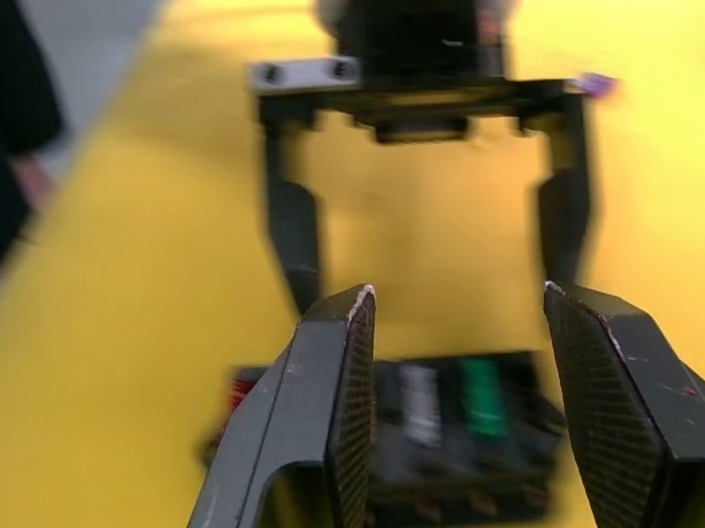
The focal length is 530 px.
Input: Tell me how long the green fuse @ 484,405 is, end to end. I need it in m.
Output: Around 0.021m
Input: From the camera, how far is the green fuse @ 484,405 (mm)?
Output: Around 138mm
